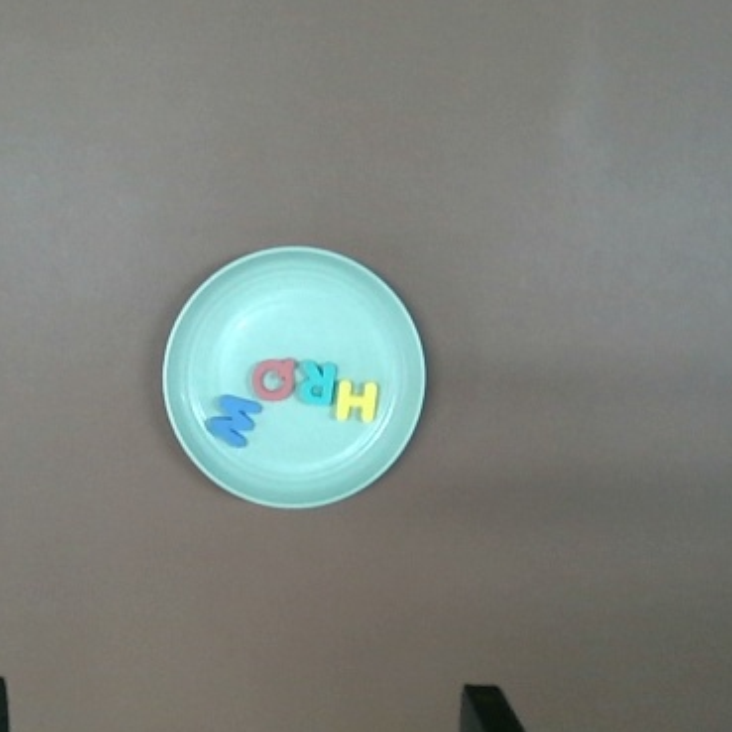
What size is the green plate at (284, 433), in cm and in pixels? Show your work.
Real span ~ 19.9 cm
Edges: (163, 376), (423, 376)
Span in pixels = 423 - 163 = 260 px
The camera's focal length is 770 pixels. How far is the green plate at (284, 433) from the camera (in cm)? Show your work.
Depth = focal length * real span / span in pixels = 770 * 19.9 / 260 = 58.9 cm
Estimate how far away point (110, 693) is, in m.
0.659
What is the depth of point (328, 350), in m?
0.606
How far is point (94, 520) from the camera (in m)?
0.631
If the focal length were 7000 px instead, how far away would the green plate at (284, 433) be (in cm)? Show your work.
Depth = focal length * real span / span in pixels = 7000 * 19.9 / 260 = 535.8 cm
